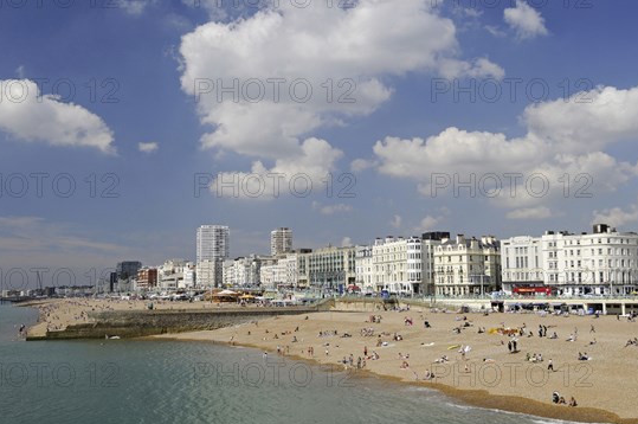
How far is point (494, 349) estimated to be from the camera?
49288mm

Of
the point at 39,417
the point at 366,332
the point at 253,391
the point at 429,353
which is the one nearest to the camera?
the point at 39,417

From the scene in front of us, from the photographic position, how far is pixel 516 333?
2217 inches

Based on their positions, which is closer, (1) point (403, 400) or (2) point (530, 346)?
(1) point (403, 400)

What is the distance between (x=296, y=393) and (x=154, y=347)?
35.8 meters

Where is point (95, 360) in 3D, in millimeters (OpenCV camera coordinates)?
(-23096, 15358, 60216)

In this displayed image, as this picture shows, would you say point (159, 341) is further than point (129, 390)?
Yes

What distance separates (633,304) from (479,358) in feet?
129

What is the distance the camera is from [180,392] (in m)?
42.9

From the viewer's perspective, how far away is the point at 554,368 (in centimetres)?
4063

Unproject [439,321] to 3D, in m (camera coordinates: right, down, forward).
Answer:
(14.86, 13.51, 72.50)

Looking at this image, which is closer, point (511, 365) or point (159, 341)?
point (511, 365)

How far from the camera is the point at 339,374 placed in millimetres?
48044

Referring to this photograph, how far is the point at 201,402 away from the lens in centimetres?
3953

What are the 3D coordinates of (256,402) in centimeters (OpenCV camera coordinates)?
(-417, 1263, 3887)

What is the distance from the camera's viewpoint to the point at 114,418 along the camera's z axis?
35770 millimetres

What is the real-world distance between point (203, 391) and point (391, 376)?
566 inches

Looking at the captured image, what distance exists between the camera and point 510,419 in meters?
32.0

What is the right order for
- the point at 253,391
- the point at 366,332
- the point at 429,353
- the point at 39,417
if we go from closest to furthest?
the point at 39,417 < the point at 253,391 < the point at 429,353 < the point at 366,332

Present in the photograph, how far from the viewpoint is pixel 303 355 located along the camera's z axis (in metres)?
60.3

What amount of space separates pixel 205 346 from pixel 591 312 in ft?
158

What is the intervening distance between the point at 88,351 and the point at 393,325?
120ft

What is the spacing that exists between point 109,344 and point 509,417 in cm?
5739
